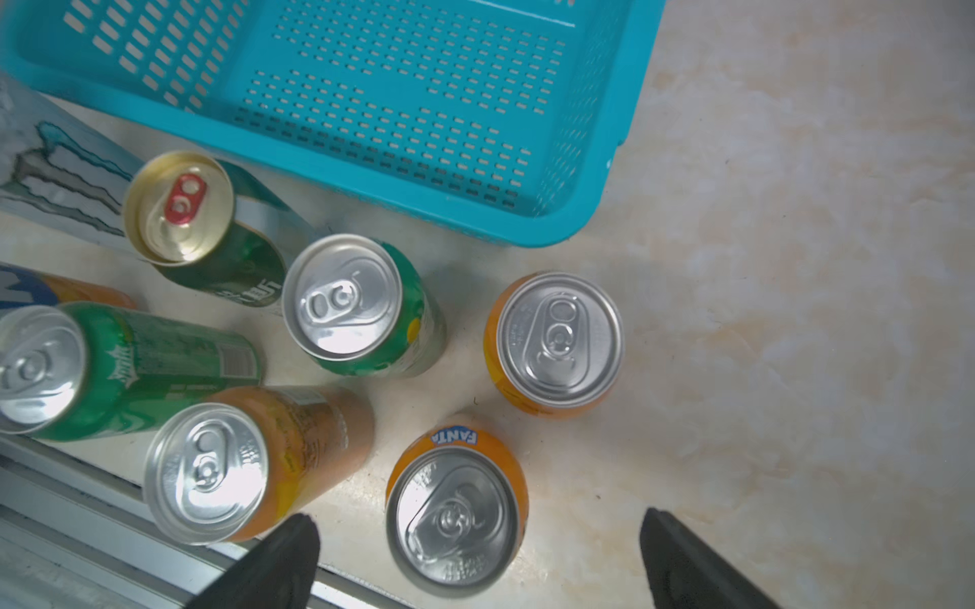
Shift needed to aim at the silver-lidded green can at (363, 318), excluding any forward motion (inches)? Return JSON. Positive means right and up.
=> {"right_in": -2.1, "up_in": 0.8}
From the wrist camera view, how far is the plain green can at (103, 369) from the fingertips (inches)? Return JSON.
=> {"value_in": 7.5}
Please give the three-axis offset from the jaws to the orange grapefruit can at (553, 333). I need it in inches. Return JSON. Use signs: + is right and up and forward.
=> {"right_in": 1.2, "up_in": 0.8, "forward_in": 2.5}
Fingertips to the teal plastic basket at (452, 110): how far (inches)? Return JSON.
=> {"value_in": 11.2}
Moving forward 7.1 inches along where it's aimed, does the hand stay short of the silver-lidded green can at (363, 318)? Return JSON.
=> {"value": false}
